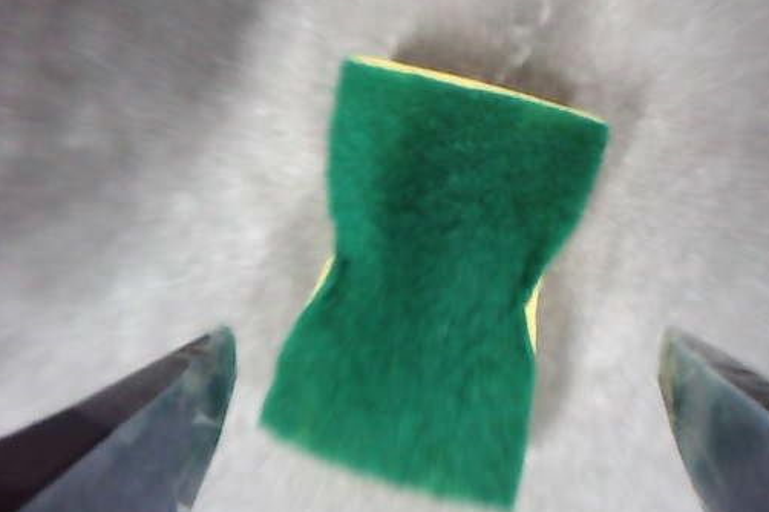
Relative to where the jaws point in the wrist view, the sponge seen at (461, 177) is 2 cm up.
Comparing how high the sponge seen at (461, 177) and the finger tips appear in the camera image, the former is higher.
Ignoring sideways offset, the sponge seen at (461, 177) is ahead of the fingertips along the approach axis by 4 cm.
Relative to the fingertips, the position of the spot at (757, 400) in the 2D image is lower.
